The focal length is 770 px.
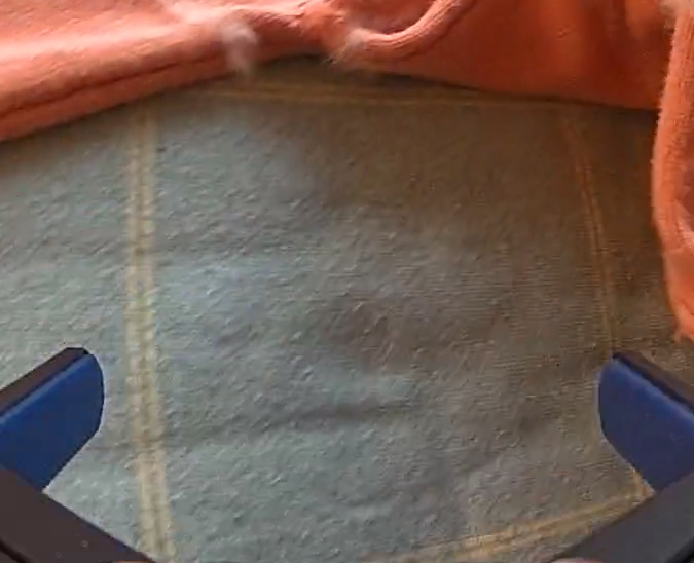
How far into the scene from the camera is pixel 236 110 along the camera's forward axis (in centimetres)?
23.2

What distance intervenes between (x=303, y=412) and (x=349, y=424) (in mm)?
14

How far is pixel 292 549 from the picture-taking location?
20.1 centimetres

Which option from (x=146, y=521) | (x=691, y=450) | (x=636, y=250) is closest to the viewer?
(x=691, y=450)

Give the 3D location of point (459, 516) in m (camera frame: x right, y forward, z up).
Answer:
(0.033, 0.219, -0.070)

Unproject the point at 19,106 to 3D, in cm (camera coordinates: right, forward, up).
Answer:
(-9.3, 20.0, 4.8)

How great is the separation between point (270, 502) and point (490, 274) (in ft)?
0.334

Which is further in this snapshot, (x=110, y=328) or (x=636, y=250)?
(x=636, y=250)

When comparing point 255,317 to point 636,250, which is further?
point 636,250

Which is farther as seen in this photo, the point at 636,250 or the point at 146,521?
the point at 636,250

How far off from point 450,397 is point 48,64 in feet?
0.507

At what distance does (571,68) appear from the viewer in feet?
0.836

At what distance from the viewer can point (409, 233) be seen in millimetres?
242

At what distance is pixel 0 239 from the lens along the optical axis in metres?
0.197

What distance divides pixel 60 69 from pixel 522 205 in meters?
0.158

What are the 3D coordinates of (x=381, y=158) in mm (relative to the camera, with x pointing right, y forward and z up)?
(11, 246, 40)

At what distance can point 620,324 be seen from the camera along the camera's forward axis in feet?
0.849

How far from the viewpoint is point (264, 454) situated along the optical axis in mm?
207

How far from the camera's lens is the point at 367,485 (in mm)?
214

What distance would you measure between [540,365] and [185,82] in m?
0.143

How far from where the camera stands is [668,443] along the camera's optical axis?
0.353 ft

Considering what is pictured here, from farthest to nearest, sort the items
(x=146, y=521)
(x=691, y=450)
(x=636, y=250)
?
(x=636, y=250) → (x=146, y=521) → (x=691, y=450)

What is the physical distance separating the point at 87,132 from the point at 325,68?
8.2 centimetres
